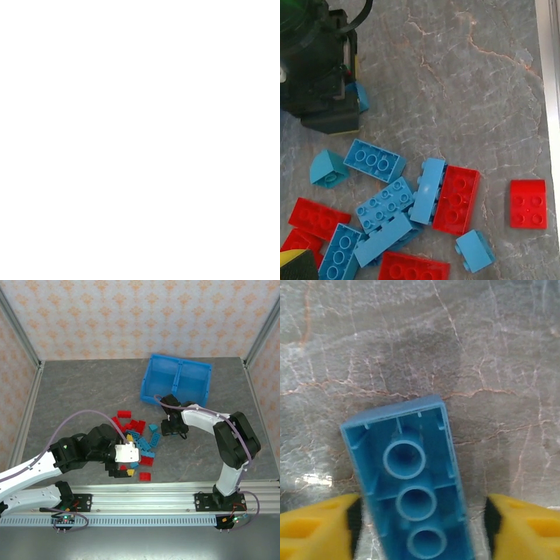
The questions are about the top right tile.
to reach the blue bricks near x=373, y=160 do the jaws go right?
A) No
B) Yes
A) No
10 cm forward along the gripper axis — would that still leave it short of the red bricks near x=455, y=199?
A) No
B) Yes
B) Yes
